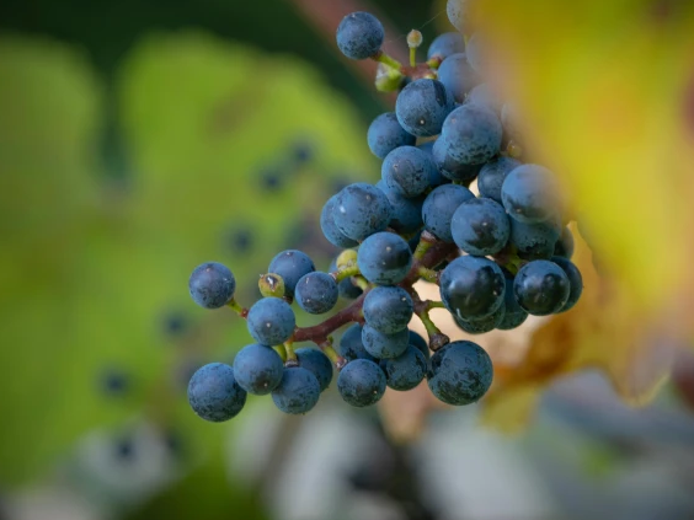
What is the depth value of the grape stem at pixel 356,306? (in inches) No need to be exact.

about 10 in

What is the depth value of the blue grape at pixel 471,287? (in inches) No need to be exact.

about 10 in

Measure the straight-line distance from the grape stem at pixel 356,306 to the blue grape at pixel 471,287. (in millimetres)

about 29 mm

